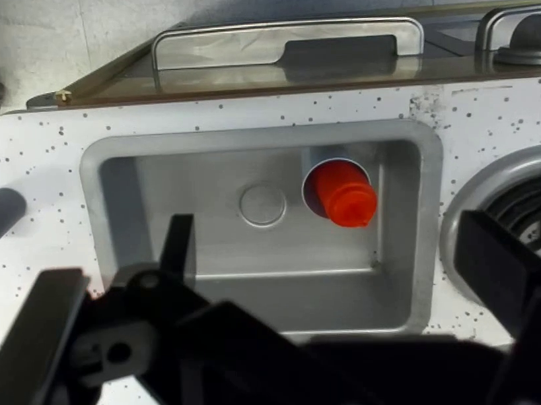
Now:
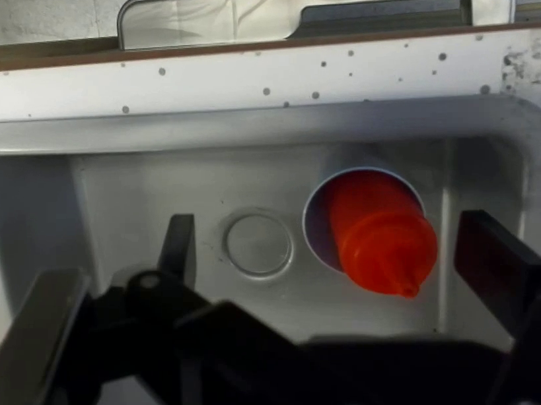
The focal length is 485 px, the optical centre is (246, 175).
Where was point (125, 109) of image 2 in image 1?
[197, 128]
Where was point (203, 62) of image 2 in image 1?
[245, 101]
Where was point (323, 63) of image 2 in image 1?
[315, 102]
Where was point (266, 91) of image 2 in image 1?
[282, 117]
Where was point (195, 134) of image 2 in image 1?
[241, 142]
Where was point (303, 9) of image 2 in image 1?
[286, 42]
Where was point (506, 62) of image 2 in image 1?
[411, 101]
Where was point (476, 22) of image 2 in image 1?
[399, 53]
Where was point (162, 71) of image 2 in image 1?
[220, 106]
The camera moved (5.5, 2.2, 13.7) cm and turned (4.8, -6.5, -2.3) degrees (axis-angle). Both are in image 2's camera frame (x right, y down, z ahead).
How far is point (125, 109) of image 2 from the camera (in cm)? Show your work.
Match in image 1: (197, 128)
Lens distortion: small
With the camera's turn undone = (197, 128) rotated by (-4.8, 6.5, 2.3) degrees = (253, 168)
Disparity in x = 253 − 125 = 128 px
Pixels from centre = 253 − 246 = 7 px
Depth = (focal length × move right − pixels from centre × move ahead) ÷ disparity = (485 × 5.5 − 7 × 13.7) ÷ 128 = (2667.5 − 95.9) ÷ 128 = 2571.6 ÷ 128 = 20.1 cm
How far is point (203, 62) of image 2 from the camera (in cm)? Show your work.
Match in image 1: (245, 101)
Lens distortion: small
With the camera's turn undone = (245, 101) rotated by (-4.8, 6.5, 2.3) degrees = (302, 143)
Disparity in x = 302 − 203 = 99 px
Pixels from centre = 302 − 246 = 56 px
Depth = (focal length × move right − pixels from centre × move ahead) ÷ disparity = (485 × 5.5 − 56 × 13.7) ÷ 99 = (2667.5 − 767.2) ÷ 99 = 1900.3 ÷ 99 = 19.2 cm
